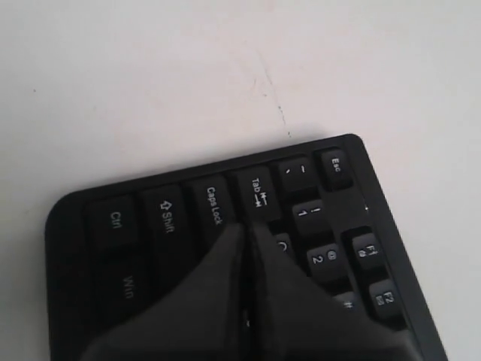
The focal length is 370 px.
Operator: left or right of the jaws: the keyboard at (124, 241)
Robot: From what I can see, left.
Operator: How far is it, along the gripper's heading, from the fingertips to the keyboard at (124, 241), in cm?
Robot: 2.0 cm more.
